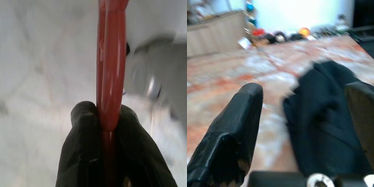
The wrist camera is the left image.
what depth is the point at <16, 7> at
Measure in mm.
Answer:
585 mm
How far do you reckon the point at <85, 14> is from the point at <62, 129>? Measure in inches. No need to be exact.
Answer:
19 in
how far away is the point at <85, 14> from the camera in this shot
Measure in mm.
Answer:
578 mm
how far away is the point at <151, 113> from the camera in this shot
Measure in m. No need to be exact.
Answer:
0.64 m
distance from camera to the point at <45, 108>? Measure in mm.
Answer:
668 mm
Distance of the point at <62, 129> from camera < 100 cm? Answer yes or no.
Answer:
Yes
